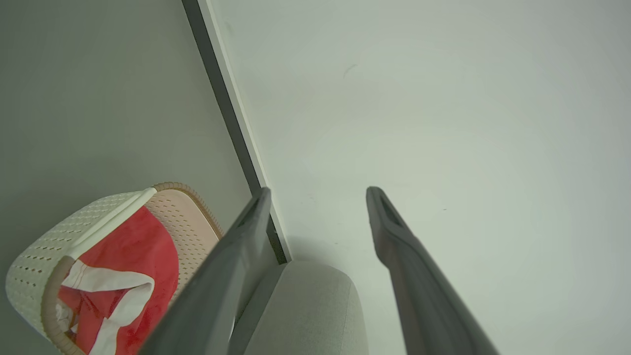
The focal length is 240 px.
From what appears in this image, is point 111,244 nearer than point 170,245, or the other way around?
point 111,244

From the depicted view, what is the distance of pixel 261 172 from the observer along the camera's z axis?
0.768 m

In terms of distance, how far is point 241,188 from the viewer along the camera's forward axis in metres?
0.778

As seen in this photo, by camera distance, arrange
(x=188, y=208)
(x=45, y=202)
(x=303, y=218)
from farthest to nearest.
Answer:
(x=303, y=218) > (x=188, y=208) > (x=45, y=202)

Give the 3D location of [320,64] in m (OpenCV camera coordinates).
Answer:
(0.013, -0.285, 0.553)

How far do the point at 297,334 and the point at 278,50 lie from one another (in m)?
0.683

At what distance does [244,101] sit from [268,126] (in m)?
0.089

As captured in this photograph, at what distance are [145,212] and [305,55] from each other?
45.7 cm

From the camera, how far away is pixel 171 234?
486mm

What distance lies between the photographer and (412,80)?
53.4 centimetres

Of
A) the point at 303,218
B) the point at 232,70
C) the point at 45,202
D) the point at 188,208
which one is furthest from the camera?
the point at 303,218

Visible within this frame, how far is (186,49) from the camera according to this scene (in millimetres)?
556

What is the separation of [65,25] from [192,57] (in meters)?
0.270

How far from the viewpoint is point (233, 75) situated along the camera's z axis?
0.601 meters

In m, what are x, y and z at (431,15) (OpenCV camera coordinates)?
(0.229, -0.341, 0.460)

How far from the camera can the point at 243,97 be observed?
0.632m

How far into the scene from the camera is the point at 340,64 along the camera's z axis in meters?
0.545

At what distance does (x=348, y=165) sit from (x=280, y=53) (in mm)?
336

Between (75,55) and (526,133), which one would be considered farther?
(526,133)

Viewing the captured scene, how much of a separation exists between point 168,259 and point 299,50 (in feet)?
1.671

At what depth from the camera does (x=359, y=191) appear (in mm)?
740

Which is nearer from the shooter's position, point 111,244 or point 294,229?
point 111,244

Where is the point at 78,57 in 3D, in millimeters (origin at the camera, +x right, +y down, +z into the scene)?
(-351, -194, 337)
